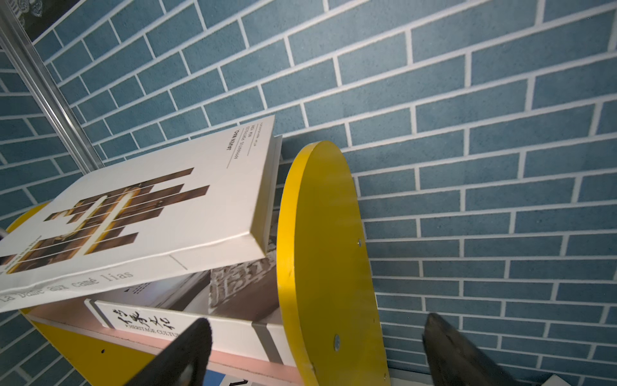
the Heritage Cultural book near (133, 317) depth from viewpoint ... 22.0 centimetres
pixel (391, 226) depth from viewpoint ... 38.3 centimetres
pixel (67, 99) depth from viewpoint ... 49.3 centimetres
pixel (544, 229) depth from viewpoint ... 31.4 centimetres
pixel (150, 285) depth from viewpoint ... 23.3 centimetres
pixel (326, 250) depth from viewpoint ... 17.2 centimetres
